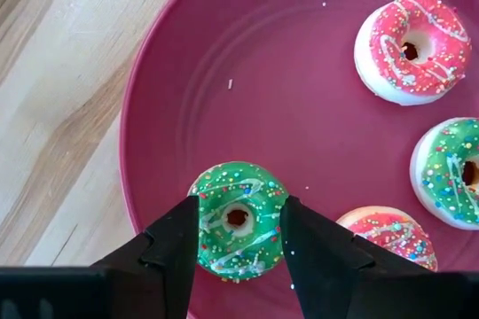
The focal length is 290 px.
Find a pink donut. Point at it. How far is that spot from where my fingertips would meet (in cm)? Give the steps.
Where the fingertips would meet: pixel (245, 212), depth ≈ 11.0 cm
Pink donut: pixel (412, 45), depth ≈ 13.3 cm
Ahead = object depth - fingertip depth = 13.3 - 11.0 = 2.3 cm
Right of the fingertips ≈ 8.1 cm
Down from the fingertips ≈ -7.4 cm
Distance = √(ahead² + right² + down²) = √(2.3² + 8.1² + (-7.4)²) = 11.2 cm
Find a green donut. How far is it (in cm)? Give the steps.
Pixel: (243, 195)
Edge pixels: (234, 162), (249, 278)
Span in the image = √((249 - 234)² + (278 - 162)²) = 117 px
Actual span ≈ 4.7 cm
Depth = focal length × actual span / span in the image = 290 × 4.7 / 117 = 11.6 cm
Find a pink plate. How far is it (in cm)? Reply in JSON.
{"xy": [298, 120], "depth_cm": 13.8}
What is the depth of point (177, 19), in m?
0.119
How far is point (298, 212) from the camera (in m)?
0.091
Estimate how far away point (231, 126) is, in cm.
13.7
